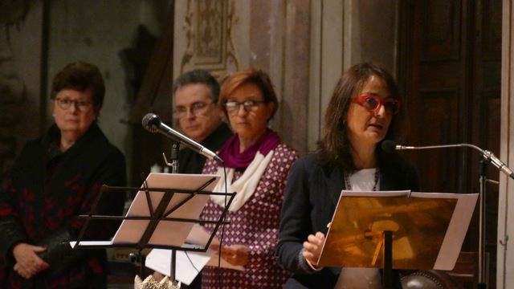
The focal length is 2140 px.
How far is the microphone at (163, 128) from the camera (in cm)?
846.1
